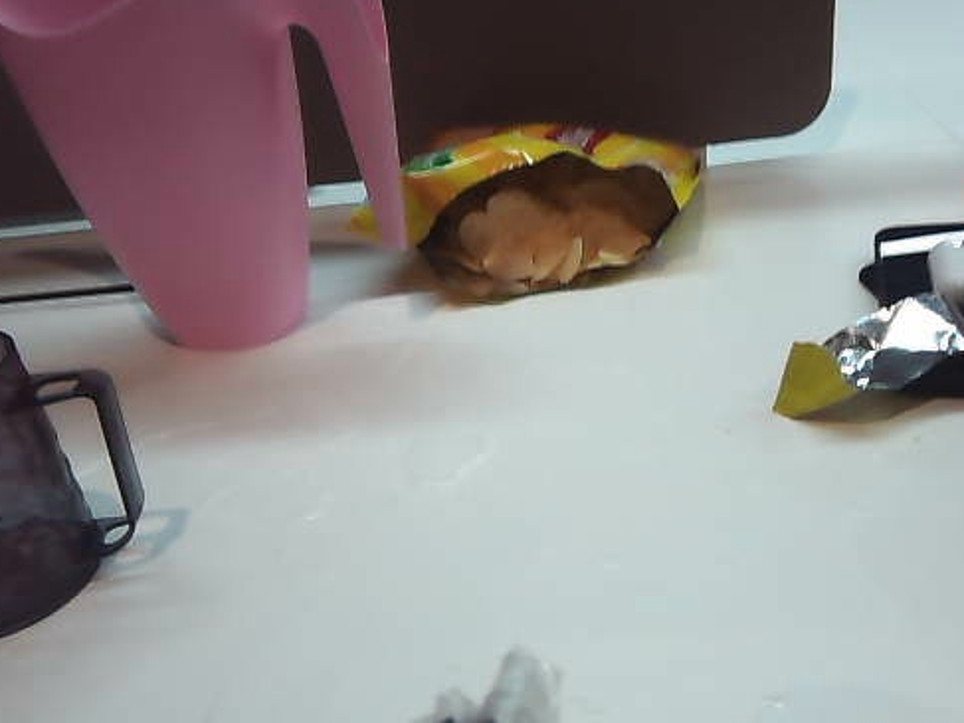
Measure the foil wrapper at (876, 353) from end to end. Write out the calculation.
Physical size ≈ 8.5 cm
Edges: (777, 395), (958, 320)
Apparent size = sqrt((958 - 777)^2 + (395 - 320)^2) = 196 px
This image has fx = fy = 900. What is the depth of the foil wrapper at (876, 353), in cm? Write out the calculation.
Depth = focal length * physical size / apparent size = 900 * 8.5 / 196 = 39.0 cm
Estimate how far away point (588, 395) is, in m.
0.441
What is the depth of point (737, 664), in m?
0.291
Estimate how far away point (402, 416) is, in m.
0.446
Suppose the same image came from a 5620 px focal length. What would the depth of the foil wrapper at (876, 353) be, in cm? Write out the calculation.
Depth = focal length * physical size / apparent size = 5620 * 8.5 / 196 = 243.7 cm
